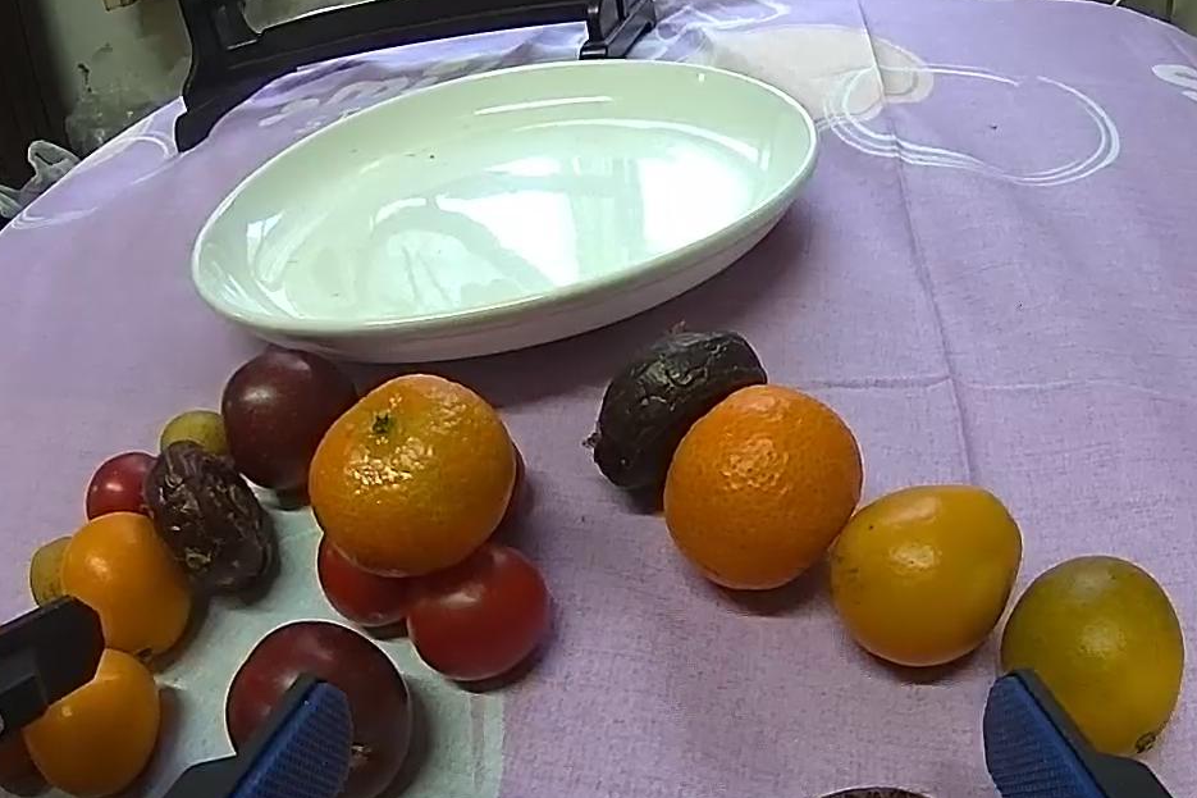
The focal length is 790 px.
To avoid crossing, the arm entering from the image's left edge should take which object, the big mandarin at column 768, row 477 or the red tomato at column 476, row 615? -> the red tomato
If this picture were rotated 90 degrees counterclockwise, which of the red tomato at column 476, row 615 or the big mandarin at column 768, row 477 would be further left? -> the big mandarin
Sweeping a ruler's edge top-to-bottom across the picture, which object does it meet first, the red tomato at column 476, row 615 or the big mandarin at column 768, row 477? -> the big mandarin
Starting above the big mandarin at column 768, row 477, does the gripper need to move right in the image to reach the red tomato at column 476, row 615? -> no
